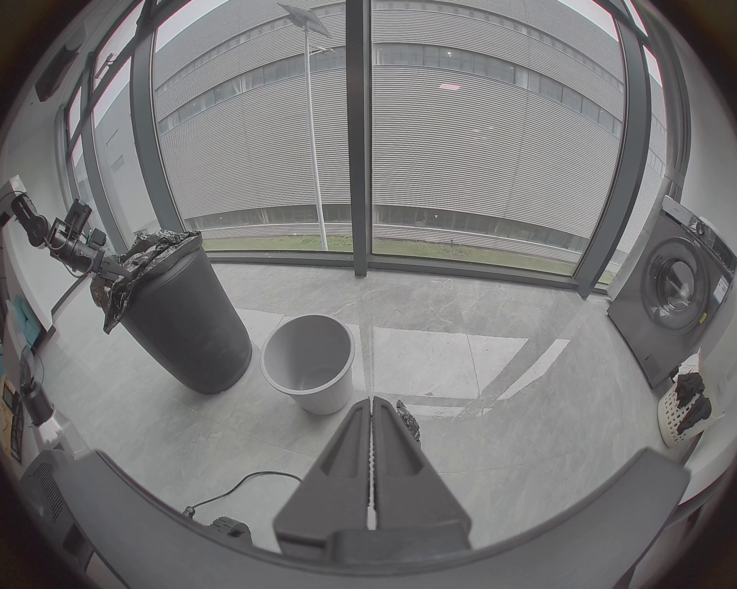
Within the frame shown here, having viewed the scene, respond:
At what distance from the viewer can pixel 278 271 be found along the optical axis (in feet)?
3.671

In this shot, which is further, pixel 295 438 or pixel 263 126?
pixel 263 126

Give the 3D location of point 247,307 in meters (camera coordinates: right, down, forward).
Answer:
(-0.599, 0.060, 0.892)

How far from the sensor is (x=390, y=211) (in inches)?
37.19

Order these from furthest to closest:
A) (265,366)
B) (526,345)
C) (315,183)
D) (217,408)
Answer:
(315,183)
(526,345)
(217,408)
(265,366)

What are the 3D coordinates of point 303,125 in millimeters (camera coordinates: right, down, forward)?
(-300, -776, 710)

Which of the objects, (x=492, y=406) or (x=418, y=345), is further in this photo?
(x=418, y=345)

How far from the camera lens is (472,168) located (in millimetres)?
734

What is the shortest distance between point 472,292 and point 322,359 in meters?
0.788

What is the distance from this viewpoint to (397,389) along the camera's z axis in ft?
1.954

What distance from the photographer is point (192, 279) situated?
1.272 feet

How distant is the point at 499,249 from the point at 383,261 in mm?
665

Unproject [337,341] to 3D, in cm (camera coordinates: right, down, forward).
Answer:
(-8.4, 12.8, 53.6)

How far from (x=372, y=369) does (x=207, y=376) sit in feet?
1.785

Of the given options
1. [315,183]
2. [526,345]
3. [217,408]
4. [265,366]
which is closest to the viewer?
[265,366]

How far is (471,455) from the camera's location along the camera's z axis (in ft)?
1.375

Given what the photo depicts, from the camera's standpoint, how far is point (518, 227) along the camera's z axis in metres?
0.865

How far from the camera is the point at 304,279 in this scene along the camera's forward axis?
105.2cm

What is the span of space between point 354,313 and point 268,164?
2.892 ft

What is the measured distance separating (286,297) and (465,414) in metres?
0.897

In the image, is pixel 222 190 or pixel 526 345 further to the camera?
pixel 222 190

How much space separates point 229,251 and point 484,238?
167.2 cm

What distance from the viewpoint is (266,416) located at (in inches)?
20.42
